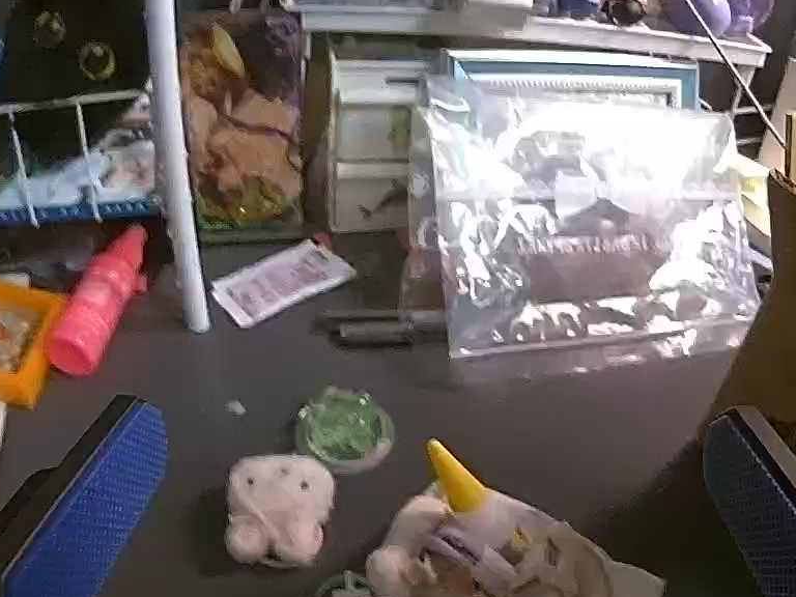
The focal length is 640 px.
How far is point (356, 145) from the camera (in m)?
0.410
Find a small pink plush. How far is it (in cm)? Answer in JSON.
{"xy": [277, 507], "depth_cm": 23.6}
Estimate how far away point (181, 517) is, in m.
0.247
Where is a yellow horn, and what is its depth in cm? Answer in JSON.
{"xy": [456, 482], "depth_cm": 21.3}
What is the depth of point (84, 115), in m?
0.285
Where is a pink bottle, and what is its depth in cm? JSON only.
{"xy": [101, 305], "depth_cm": 31.8}
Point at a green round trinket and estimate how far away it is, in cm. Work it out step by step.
Position in the image: (344, 426)
Edge pixels: (302, 405), (389, 455)
Span in the image = √((389 - 302)² + (455 - 405)²) = 100 px
Actual span ≈ 4.9 cm
Depth = focal length · actual span / span in the image = 640 · 4.9 / 100 = 31.4 cm
